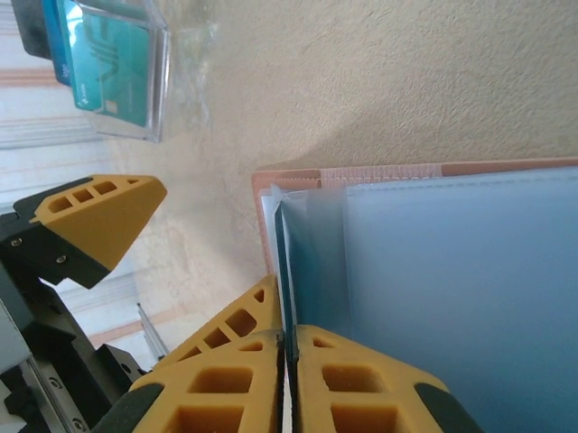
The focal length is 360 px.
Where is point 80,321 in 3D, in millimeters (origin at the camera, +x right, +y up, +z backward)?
(-422, -220, -723)

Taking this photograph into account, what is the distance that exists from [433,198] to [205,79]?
5.93 inches

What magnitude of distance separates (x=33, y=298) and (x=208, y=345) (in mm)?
86

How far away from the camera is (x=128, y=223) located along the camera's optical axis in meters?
0.208

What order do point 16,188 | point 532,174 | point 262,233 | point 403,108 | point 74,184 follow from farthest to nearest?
point 16,188, point 74,184, point 262,233, point 403,108, point 532,174

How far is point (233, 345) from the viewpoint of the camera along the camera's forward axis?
7.9 centimetres

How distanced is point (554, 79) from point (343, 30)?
2.29 inches

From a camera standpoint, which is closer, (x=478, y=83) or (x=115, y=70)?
(x=478, y=83)

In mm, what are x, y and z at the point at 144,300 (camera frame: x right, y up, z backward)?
(-261, -158, -647)

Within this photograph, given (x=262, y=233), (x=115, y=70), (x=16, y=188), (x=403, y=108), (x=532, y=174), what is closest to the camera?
(x=532, y=174)

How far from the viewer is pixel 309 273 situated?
0.130 meters

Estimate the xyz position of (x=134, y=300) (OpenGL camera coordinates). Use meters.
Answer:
(-0.335, -0.190, -0.776)

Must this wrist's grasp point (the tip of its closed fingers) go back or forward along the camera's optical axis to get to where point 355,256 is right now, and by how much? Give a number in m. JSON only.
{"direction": "forward", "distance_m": 0.019}

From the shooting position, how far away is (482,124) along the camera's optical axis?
0.075 metres

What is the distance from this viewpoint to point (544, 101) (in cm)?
6.5

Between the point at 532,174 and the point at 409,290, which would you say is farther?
the point at 409,290

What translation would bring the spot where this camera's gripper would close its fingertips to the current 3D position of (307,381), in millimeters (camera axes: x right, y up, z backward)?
(3, 4, 30)

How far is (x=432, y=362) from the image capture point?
0.316ft

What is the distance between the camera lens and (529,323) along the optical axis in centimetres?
7.4

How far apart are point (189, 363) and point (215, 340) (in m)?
0.068

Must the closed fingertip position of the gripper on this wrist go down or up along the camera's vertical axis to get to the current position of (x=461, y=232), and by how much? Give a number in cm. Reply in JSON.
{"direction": "up", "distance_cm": 3.0}

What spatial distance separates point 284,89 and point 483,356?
106 mm

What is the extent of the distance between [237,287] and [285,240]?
3.91 inches

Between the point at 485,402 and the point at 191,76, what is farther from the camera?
the point at 191,76

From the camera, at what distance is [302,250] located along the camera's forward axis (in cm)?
13.0

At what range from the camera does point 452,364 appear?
91 mm

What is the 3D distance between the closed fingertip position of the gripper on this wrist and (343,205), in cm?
4.5
